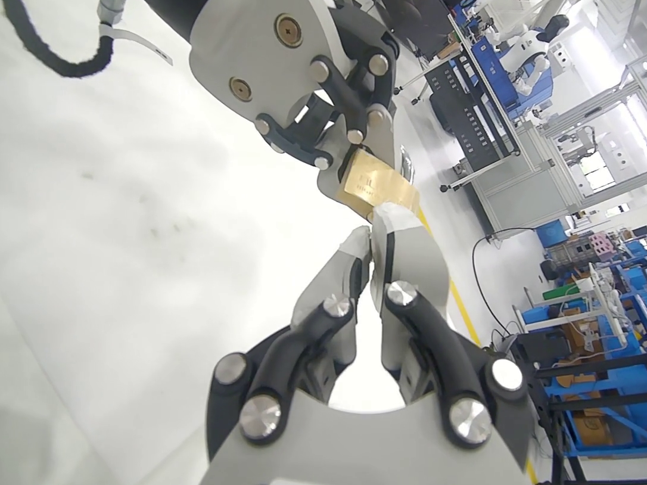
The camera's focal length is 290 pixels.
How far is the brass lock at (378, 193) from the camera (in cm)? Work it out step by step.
Real size: about 3.1 cm
Opposite edges: (363, 217), (395, 170)
Apparent size = sqrt((395 - 363)^2 + (217 - 170)^2) = 57 px
Distance = focal length * real size / apparent size = 290 * 3.1 / 57 = 15.8 cm
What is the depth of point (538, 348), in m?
1.886
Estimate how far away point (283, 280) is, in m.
0.289
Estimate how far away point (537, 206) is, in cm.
279.0
